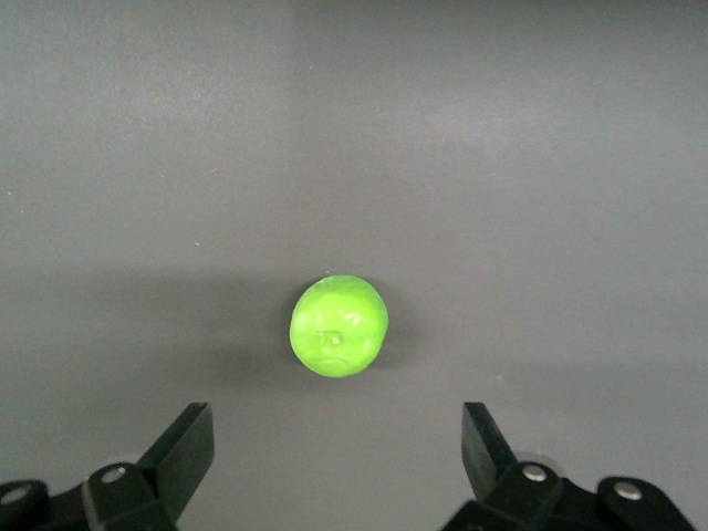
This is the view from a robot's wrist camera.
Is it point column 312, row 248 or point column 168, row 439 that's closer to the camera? point column 168, row 439
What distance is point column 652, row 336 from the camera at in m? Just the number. 0.373
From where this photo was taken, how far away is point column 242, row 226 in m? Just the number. 0.363
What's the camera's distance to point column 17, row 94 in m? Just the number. 0.347
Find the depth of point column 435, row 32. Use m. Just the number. 0.331
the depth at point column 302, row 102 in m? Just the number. 0.343
